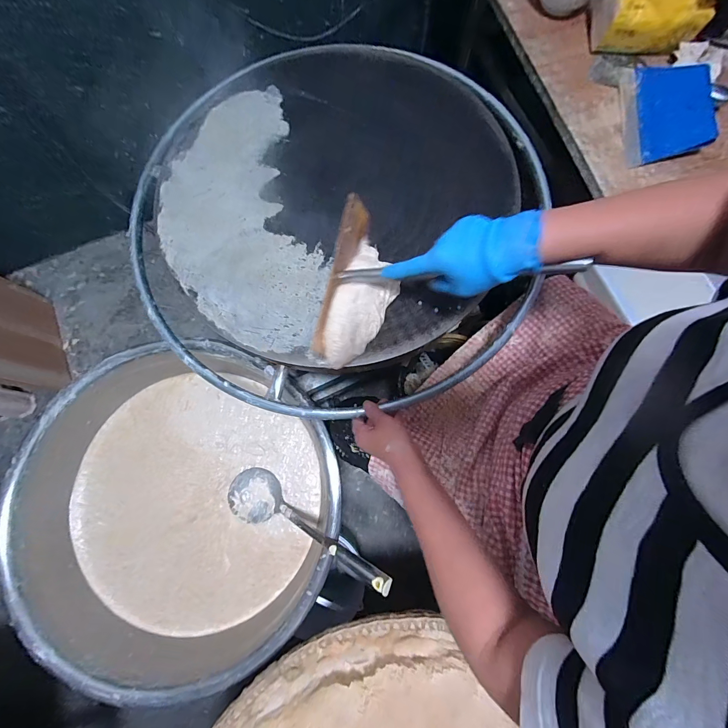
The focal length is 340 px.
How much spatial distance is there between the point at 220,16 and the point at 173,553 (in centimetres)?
117.9

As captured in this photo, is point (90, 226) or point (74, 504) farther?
point (90, 226)

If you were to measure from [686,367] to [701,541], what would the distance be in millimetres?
115

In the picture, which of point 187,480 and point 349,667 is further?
point 187,480

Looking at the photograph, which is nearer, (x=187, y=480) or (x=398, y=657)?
(x=398, y=657)

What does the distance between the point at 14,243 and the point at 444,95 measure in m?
1.264

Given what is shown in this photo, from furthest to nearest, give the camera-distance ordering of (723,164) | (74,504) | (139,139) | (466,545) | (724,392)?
(139,139)
(74,504)
(723,164)
(466,545)
(724,392)

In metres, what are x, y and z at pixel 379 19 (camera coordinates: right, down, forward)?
(0.036, -0.868, 0.872)

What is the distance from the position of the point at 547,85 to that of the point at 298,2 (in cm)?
65.6

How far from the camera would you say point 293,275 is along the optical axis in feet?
1.698

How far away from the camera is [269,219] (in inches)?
21.29

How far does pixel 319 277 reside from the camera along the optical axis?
0.514 m

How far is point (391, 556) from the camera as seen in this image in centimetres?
93.8

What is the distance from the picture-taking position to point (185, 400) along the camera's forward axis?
29.07 inches

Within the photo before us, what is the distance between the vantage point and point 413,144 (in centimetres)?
57.7

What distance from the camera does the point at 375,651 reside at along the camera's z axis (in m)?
0.529

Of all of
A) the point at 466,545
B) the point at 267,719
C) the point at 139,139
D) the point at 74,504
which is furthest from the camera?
the point at 139,139

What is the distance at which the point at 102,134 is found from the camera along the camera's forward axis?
3.017ft

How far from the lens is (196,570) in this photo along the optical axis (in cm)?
64.1

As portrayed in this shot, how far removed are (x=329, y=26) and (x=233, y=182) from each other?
66.6cm

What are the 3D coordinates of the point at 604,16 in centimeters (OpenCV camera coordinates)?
(42.2, -61.0, 61.3)

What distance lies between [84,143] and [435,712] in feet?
4.870

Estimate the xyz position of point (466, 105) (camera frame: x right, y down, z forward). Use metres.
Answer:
(0.173, -0.441, 0.589)
